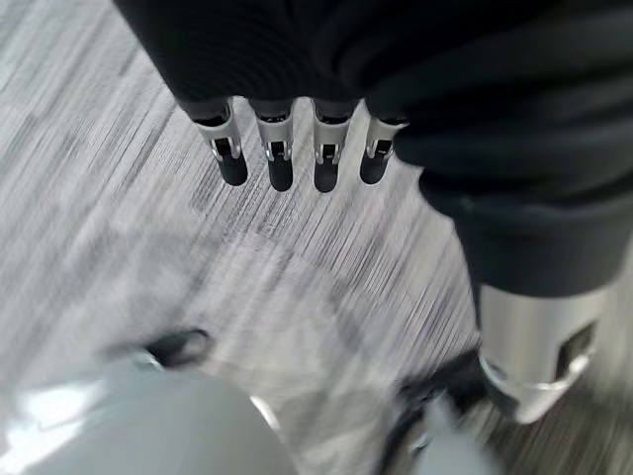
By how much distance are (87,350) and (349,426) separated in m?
0.457

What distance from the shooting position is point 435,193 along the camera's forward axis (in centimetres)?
6.8

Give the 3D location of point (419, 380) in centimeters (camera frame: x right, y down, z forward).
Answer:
(18.1, 23.5, 58.1)

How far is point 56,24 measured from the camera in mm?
499

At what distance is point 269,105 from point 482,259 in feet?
0.359

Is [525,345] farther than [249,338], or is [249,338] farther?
[249,338]

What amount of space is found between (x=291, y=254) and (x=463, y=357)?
38.1cm

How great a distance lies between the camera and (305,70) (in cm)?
6.7

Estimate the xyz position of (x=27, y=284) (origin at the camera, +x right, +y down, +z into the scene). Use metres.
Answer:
(-0.472, 0.047, 0.495)

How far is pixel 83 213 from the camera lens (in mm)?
503

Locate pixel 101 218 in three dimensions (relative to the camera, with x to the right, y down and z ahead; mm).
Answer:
(-360, -59, 506)

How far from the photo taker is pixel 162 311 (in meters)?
0.522

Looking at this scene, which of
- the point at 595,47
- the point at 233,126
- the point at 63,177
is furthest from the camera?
the point at 63,177

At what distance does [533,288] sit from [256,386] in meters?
0.545

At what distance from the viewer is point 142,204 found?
20.28 inches

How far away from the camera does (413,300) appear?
1.914 feet

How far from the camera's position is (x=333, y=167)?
7.36 inches

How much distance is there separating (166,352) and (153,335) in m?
0.035

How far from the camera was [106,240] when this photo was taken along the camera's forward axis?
20.00 inches

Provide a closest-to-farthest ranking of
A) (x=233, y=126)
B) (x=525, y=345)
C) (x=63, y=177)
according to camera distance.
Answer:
(x=525, y=345) < (x=233, y=126) < (x=63, y=177)

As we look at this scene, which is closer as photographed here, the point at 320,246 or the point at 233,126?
the point at 233,126

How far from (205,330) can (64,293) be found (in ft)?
0.750

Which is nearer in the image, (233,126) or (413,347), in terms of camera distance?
(233,126)
